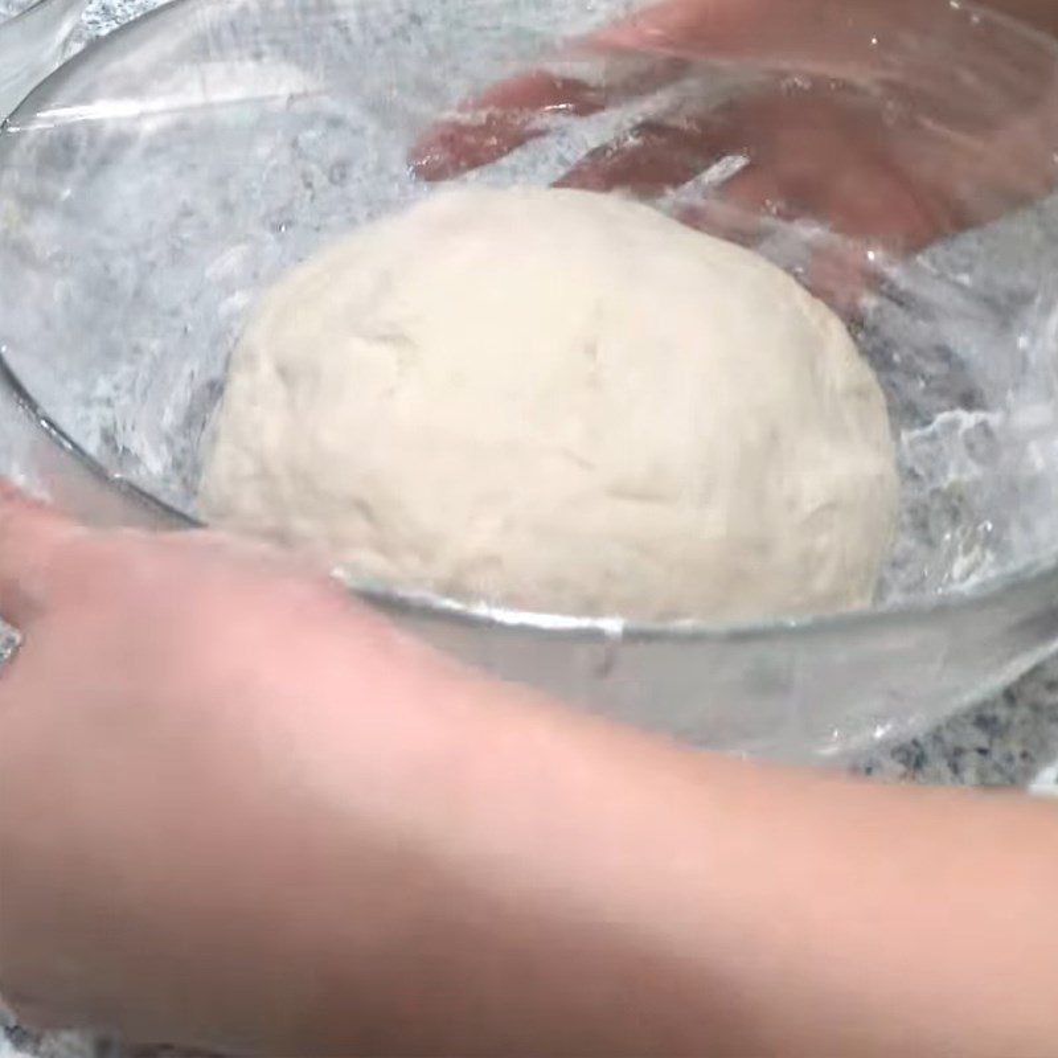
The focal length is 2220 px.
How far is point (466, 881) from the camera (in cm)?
43.0
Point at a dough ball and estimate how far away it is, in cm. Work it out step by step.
Pixel: (561, 415)
Edge pixels: (233, 373), (889, 463)
Size in pixels = sqrt((889 - 233)**2 + (463 - 373)**2) = 662 px
Real size ~ 16.0 cm
Distance = focal length * real size / size in pixels = 2220 * 16.0 / 662 = 53.7 cm
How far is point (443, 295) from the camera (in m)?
0.543
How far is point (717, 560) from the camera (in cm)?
52.5
